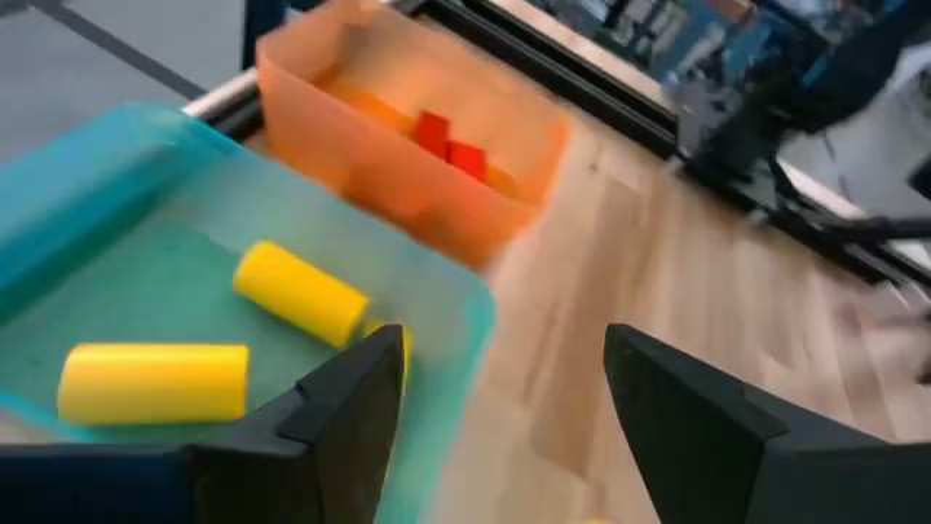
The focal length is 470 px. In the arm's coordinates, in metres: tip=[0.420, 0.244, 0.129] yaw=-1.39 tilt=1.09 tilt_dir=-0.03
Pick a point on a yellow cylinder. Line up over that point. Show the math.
Yellow cylinder: pixel (131, 383)
Spot straight below the gripper: (381, 496)
Gap right in the picture ≈ -0.104 m
Gap up in the picture ≈ 0.023 m
Picture right, in the arm's axes = (cos(yaw), sin(yaw)) = (cos(-1.39), sin(-1.39)) = (0.180, -0.984)
Picture up, in the arm's axes = (-sin(yaw), cos(yaw)) = (0.984, 0.180)
Move = gap right · picture right + gap up · picture up = -0.104 · (0.180, -0.984) + 0.023 · (0.984, 0.180) = (0.004, 0.106) m
New position = tip + move = (0.420, 0.244) + (0.004, 0.106) = (0.424, 0.350) m
Length of the move = √(0.004² + 0.106²) = 0.106 m
Already lined up (within 0.02 m)? 0.106 ≥ 0.02, so no
